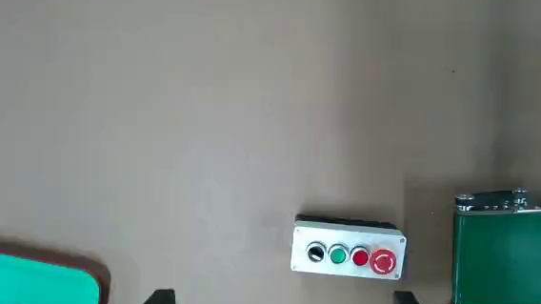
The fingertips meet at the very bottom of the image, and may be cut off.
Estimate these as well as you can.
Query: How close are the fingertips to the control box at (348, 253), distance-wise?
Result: Roughly 0.406 meters
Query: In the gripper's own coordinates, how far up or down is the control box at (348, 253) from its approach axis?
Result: Down 0.113 meters
